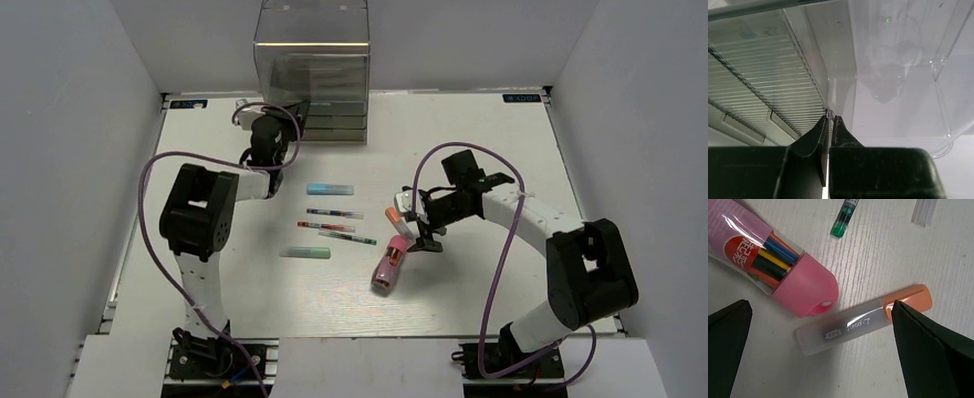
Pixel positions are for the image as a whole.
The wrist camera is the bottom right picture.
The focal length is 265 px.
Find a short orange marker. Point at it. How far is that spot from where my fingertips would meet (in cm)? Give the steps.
Where the fingertips would meet: pixel (820, 307), depth ≈ 14.9 cm
Short orange marker: pixel (862, 320), depth ≈ 21.5 cm
Forward = object depth − fingertip depth = 21.5 − 14.9 = 6.6 cm
Right of the fingertips ≈ 3.1 cm
Down from the fingertips ≈ 1.8 cm
Straight-line distance = √(forward² + right² + down²) = √(6.6² + 3.1² + 1.8²) = 7.5 cm
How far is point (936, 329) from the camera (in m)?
0.103
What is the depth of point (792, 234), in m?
0.217
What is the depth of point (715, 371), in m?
0.107
